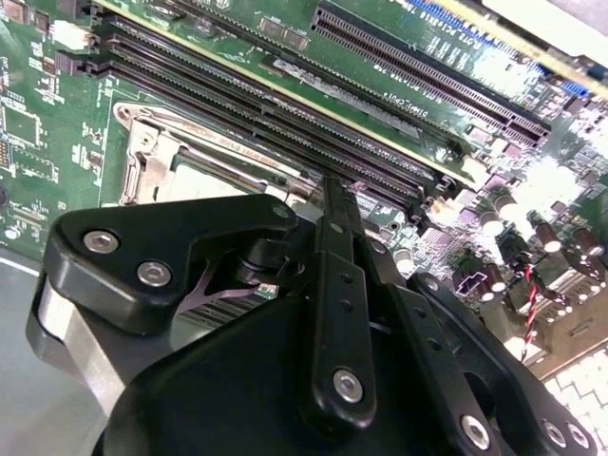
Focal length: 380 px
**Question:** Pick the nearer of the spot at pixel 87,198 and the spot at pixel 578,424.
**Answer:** the spot at pixel 578,424

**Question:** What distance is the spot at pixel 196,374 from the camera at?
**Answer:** 0.060 m

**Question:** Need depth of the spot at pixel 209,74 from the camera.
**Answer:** 0.141 m

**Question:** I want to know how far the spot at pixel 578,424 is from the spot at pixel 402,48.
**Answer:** 0.113 m

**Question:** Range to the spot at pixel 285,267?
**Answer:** 0.111 m

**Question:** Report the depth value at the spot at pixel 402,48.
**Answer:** 0.121 m

